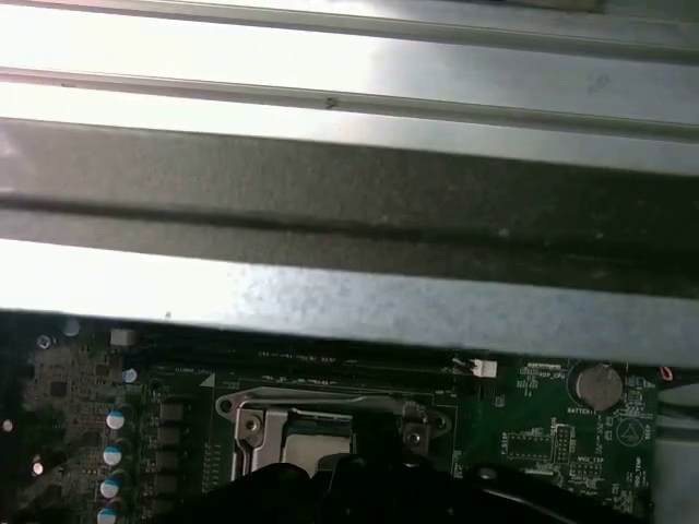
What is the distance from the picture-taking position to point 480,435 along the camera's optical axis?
0.622ft

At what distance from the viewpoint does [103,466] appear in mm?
188

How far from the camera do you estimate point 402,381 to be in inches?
7.43

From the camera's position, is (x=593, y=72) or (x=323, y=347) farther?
(x=593, y=72)

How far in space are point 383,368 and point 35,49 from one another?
0.761ft

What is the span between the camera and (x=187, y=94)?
218 millimetres

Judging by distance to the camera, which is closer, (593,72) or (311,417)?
(311,417)

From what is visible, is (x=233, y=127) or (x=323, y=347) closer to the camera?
(x=323, y=347)

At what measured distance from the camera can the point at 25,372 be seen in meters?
0.189

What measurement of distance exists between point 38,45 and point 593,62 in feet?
0.917

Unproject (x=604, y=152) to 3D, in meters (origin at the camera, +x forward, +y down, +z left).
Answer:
(0.215, -0.057, -0.129)

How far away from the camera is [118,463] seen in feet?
0.612

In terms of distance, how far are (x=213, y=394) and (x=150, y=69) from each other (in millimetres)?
163

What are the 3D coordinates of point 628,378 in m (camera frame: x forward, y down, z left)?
(0.191, 0.050, -0.125)

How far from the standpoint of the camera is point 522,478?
10.4 cm

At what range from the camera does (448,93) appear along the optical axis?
8.56 inches

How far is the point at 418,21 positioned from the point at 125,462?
0.251m

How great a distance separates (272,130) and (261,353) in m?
0.110

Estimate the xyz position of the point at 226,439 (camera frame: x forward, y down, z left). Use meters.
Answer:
(0.188, 0.075, 0.053)

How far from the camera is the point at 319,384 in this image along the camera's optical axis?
18.9 centimetres

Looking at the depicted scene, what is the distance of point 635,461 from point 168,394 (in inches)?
8.19
